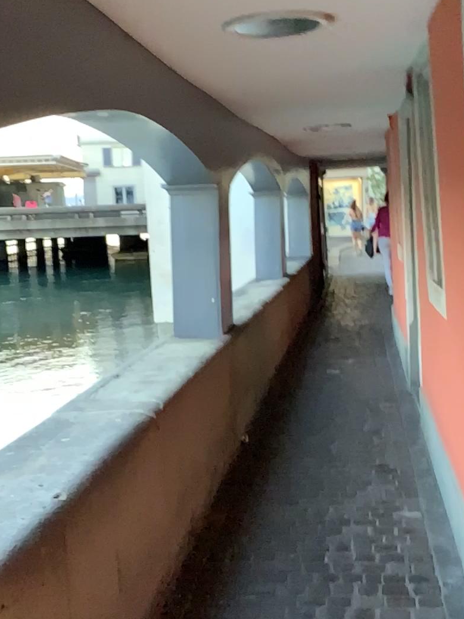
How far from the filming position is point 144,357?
14.7 ft

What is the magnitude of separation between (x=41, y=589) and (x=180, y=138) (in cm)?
257

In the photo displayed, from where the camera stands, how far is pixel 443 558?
3.60 metres

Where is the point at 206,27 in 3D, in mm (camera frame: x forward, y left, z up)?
(3277, 86, 975)

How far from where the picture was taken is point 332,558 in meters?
3.70

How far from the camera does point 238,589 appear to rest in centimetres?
347

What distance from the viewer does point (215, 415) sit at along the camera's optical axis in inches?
180

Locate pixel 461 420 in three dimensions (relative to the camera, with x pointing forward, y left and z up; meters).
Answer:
(3.49, -0.84, -0.41)

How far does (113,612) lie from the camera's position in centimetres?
282

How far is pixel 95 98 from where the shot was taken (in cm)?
290

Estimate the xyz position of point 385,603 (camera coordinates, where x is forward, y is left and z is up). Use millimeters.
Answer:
(3274, -527, -1006)

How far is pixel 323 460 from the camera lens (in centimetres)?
498

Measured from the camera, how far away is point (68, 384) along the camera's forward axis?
13.0 feet
